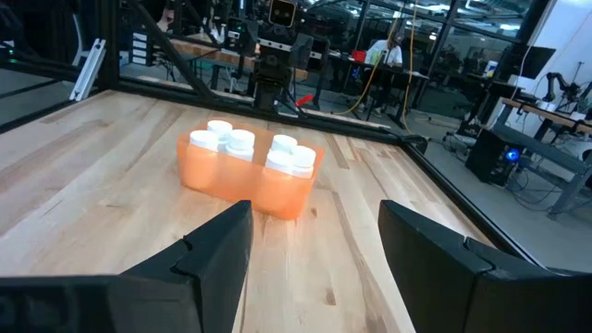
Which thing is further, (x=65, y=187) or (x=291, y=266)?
(x=65, y=187)

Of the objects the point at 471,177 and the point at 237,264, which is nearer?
the point at 237,264

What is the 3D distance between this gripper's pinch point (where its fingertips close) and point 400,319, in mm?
237

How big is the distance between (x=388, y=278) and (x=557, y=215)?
3.260m

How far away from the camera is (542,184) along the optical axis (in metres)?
3.218

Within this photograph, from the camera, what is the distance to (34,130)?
445 mm

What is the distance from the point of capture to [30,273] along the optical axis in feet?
0.799

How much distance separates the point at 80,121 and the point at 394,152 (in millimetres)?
650

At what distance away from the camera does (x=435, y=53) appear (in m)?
4.282

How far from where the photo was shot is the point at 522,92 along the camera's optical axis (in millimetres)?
3362

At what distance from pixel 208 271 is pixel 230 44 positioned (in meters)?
0.566

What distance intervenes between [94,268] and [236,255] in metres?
0.247

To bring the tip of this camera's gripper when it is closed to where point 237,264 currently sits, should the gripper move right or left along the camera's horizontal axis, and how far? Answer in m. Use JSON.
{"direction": "left", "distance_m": 0.026}

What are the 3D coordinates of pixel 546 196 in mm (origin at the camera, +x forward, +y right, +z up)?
(2939, 2501, -317)

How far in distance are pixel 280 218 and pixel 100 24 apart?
0.580m

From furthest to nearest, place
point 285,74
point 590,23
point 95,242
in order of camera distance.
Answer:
point 590,23 > point 285,74 > point 95,242

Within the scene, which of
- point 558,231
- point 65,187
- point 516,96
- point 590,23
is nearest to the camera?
point 65,187

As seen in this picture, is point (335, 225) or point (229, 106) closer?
point (335, 225)

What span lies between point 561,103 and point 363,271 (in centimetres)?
381.2

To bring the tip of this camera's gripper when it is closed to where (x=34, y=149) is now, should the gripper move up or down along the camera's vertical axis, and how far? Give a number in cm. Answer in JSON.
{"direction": "up", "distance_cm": 3.9}

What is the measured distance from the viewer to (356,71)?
4007mm

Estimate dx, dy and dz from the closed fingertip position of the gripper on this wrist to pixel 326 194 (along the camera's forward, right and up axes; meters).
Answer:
(0.360, 0.041, -0.028)

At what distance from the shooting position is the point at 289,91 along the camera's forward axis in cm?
77.4

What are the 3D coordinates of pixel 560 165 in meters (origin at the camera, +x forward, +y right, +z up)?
(2.686, 2.410, -0.006)

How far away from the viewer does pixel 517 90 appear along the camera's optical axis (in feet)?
11.058

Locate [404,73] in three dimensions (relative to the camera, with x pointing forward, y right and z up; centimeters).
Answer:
(391.9, 146.0, 118.9)

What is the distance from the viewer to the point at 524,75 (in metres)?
3.366
